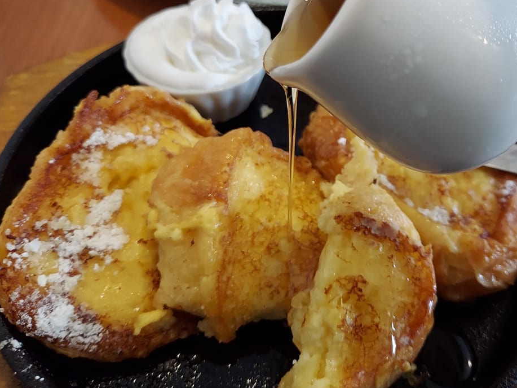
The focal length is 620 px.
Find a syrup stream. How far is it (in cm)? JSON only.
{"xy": [291, 151], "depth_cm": 19.8}
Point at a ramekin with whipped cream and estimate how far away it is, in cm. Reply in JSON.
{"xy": [202, 55], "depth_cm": 24.1}
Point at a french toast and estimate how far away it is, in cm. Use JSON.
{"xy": [448, 213], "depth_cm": 21.0}
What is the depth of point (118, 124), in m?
0.211
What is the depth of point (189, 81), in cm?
23.3
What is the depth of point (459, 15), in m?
0.128
